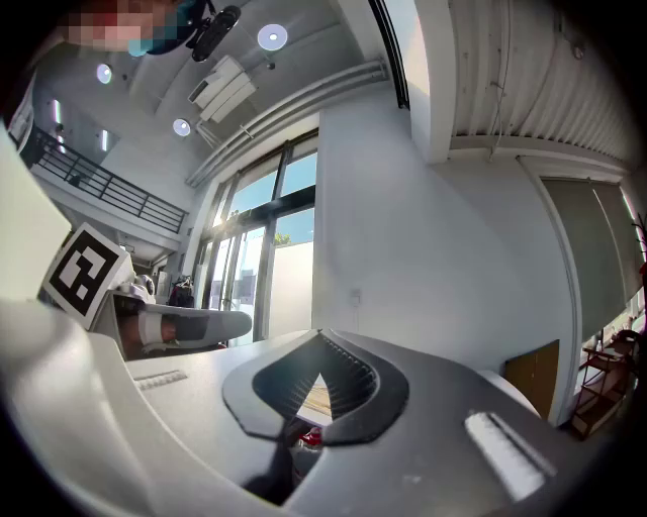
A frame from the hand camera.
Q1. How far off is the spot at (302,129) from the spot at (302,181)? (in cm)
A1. 150 cm.

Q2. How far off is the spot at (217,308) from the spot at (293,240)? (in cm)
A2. 187 cm.

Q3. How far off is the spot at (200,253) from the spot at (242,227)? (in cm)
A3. 180 cm.

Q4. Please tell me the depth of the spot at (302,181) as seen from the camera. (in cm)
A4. 226 cm.

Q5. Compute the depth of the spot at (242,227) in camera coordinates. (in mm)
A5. 2540 mm.

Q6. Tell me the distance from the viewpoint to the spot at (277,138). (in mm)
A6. 2798 mm.

